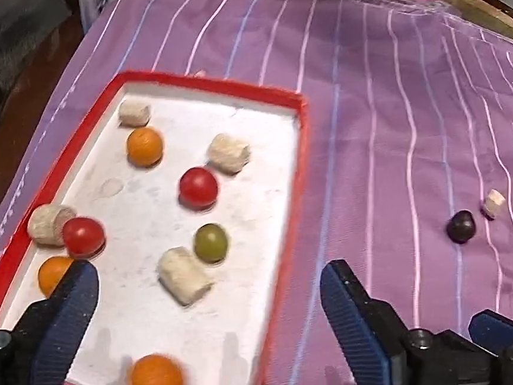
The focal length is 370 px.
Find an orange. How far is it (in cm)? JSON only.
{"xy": [157, 379], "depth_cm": 19.1}
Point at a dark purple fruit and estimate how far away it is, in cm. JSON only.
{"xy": [460, 227], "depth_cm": 25.7}
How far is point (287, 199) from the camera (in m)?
0.30
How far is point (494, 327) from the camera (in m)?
0.12
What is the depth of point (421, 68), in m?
0.42
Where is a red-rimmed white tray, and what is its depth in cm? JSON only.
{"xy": [219, 337], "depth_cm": 23.2}
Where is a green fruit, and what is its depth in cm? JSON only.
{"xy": [210, 243], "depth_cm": 25.8}
